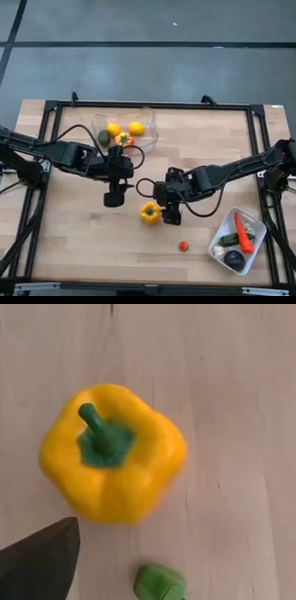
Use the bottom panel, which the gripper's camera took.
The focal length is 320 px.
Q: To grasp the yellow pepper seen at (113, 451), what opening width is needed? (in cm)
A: 6.4cm
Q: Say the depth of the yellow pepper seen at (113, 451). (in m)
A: 0.153m
